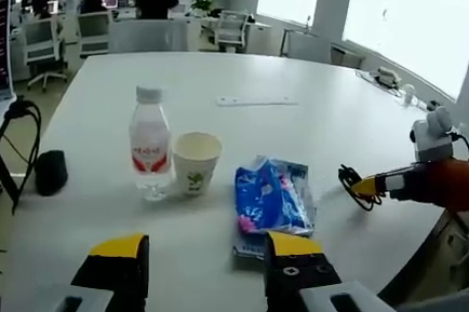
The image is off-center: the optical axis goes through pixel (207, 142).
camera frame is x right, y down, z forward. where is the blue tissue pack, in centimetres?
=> (9.2, 9.1, 31.2)
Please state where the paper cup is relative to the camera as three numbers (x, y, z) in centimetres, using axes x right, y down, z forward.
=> (-1.2, 3.3, 30.1)
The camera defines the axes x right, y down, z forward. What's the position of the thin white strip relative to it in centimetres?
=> (15.9, -10.4, 67.7)
